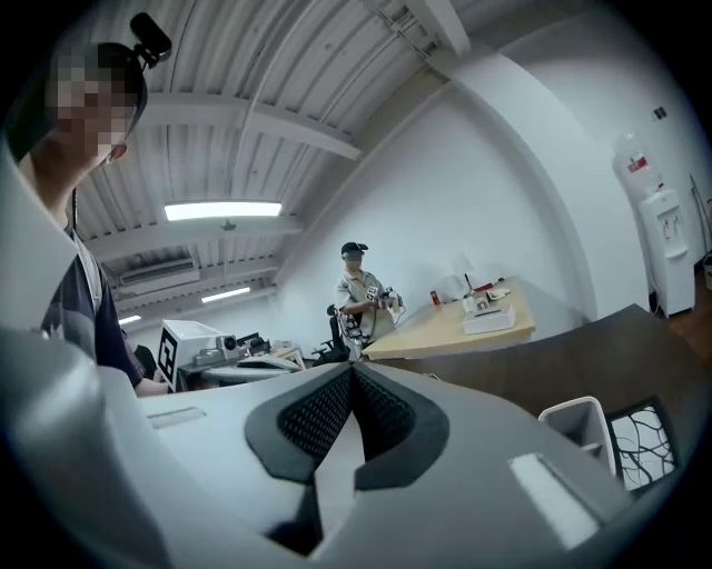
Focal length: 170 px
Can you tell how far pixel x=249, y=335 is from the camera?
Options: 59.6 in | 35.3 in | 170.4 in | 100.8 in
170.4 in
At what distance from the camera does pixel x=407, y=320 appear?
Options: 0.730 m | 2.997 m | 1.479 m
1.479 m
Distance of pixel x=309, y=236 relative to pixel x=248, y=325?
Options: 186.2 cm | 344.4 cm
344.4 cm
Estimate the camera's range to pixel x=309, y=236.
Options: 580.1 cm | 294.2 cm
294.2 cm
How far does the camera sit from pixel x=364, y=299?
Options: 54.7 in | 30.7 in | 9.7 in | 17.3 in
54.7 in
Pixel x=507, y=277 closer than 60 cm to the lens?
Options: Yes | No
No
